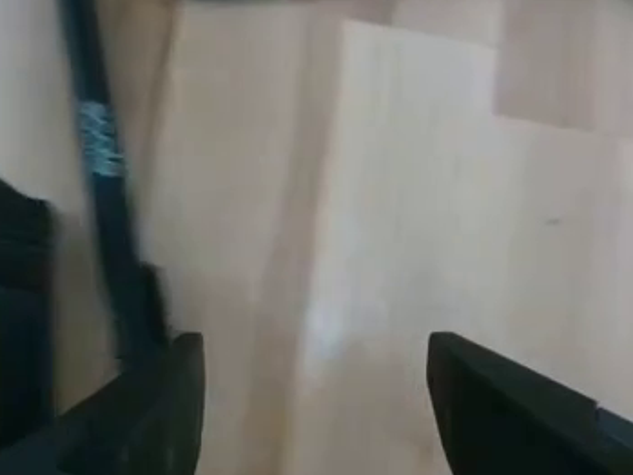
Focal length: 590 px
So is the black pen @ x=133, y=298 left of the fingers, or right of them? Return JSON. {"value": "left"}
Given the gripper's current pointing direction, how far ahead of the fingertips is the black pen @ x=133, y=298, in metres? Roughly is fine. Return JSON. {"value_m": 0.03}
